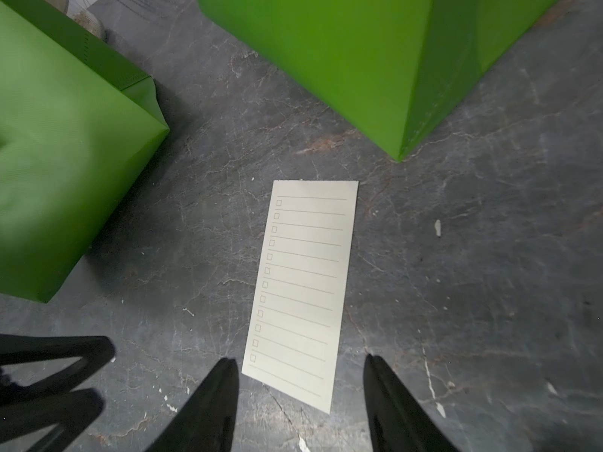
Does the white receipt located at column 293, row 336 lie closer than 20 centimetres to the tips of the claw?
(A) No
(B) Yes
B
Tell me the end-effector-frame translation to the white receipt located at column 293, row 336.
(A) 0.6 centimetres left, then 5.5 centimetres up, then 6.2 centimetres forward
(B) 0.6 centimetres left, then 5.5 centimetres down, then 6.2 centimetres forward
B
